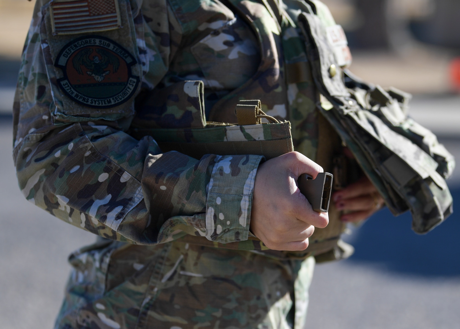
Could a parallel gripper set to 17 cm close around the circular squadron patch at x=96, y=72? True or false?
True
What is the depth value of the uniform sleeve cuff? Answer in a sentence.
The uniform sleeve cuff sits about 87.7 cm away.
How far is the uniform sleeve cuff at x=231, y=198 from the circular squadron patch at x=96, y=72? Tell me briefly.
Close to 23.8 cm.
